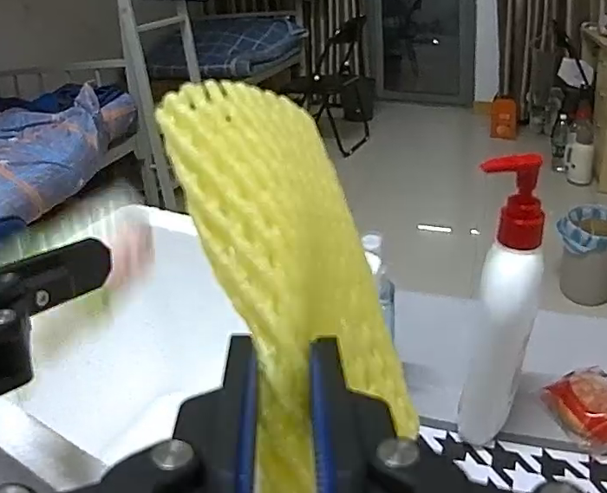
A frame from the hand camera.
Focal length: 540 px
[request] Distance between the point at <246, 42> and the point at <380, 359> please
Give it in feet.
[reply] 10.8
[request] What distance is the point at <545, 181> from the camera at in feet?
[reply] 8.1
[request] Work out how far the point at <553, 140> is from the point at <190, 60>. Give it in feet.
[reply] 6.7
